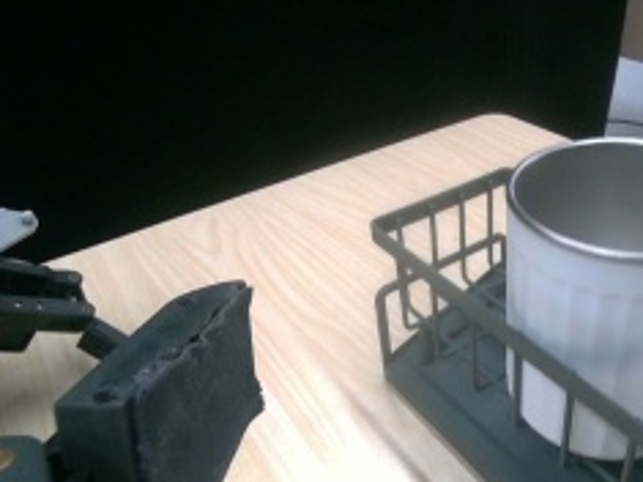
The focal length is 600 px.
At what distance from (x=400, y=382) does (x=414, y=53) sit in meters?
0.741

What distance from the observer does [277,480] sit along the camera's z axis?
29.4cm

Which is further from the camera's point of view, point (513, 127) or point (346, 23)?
point (346, 23)

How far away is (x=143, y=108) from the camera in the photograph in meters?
0.735

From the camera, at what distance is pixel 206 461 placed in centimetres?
8.2

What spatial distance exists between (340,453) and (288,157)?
2.012 feet

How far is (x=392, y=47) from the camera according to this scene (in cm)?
91.9

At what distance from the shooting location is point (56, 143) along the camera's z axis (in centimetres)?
69.9

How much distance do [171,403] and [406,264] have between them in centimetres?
19.9

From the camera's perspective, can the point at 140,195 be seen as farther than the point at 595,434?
Yes

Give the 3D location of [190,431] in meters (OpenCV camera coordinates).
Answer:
(-0.016, 0.024, 0.077)

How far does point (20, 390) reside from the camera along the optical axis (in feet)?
1.259

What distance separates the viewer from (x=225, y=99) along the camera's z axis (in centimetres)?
78.6

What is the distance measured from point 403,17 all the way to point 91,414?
93.2cm

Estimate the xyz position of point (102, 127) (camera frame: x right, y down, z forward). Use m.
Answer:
(-0.238, -0.125, 0.718)

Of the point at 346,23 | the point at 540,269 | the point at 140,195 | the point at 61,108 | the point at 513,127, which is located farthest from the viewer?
the point at 346,23

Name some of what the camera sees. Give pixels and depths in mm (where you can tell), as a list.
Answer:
- white mug (630, 299): 167 mm
- black wire basket (447, 354)

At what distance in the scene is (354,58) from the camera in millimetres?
880
